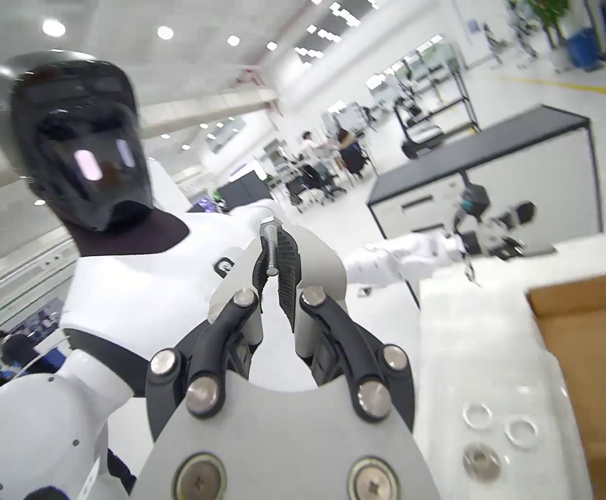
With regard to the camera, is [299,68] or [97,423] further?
[299,68]

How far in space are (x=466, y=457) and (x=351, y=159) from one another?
3.986 metres

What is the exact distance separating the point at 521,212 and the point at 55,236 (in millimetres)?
6465

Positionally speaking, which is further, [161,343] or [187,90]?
[187,90]

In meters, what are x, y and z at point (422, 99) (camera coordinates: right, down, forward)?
(2.503, -2.708, 4.078)

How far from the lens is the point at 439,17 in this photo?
3975mm

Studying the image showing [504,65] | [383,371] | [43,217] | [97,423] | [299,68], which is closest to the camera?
[383,371]

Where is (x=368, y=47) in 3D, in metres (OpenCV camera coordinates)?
(1.778, -4.389, 4.835)

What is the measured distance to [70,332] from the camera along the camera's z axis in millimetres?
267

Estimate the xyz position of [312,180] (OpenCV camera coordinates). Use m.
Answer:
(0.395, -1.165, 4.269)

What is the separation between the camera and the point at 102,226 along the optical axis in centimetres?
32.3

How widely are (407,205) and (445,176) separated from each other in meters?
0.168

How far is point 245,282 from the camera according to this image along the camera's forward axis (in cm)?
9.6

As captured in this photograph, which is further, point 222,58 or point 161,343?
point 222,58

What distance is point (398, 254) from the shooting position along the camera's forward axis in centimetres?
52.6

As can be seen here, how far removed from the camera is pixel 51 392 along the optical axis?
0.227 m

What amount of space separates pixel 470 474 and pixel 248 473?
52.5cm

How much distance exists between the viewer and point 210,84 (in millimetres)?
5676

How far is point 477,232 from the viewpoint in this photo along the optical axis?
1.446ft

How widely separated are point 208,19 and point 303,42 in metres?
2.499

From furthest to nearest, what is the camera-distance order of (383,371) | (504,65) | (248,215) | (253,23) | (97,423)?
(253,23) > (504,65) > (248,215) > (97,423) > (383,371)

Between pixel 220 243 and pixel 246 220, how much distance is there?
13.6cm

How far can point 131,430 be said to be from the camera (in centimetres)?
195.0
